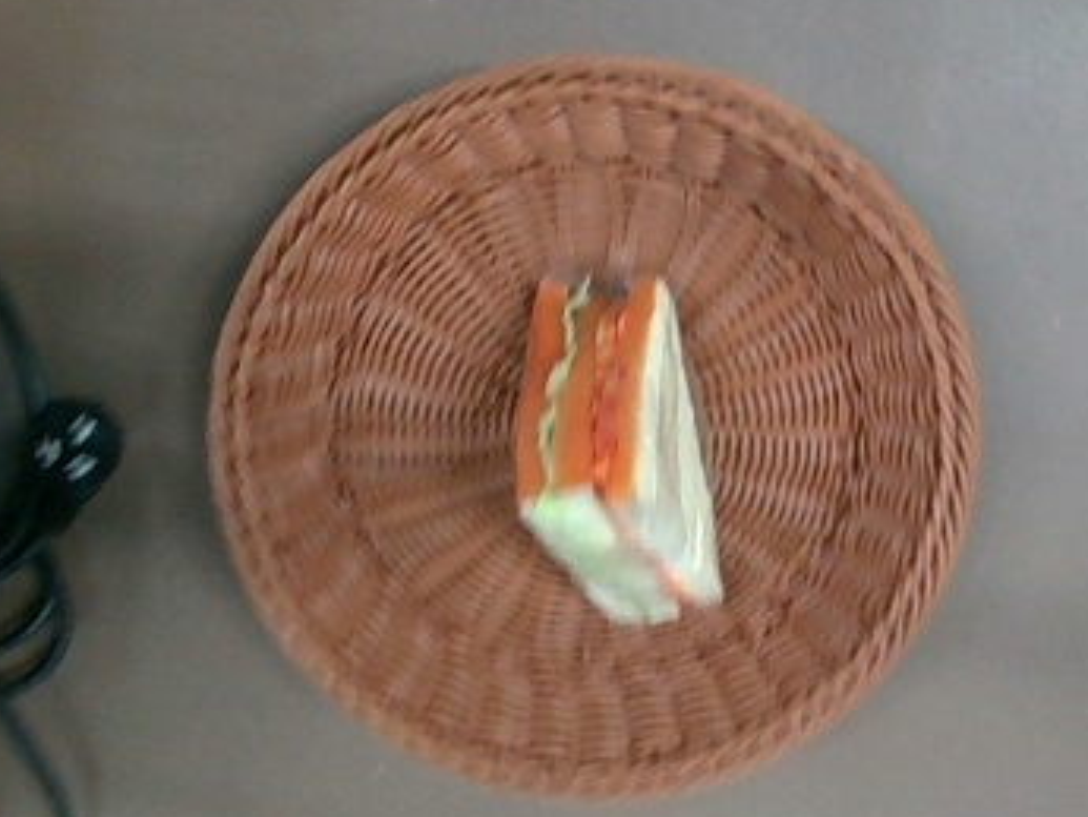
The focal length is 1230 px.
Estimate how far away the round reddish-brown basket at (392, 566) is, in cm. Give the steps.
Physical size ≈ 29.1 cm
Opposite edges: (212, 427), (976, 427)
Apparent size = 976 - 212 = 764 px
Distance = focal length * physical size / apparent size = 1230 * 29.1 / 764 = 46.8 cm
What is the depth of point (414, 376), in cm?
50.0
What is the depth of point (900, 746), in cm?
56.2
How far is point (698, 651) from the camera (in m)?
0.524
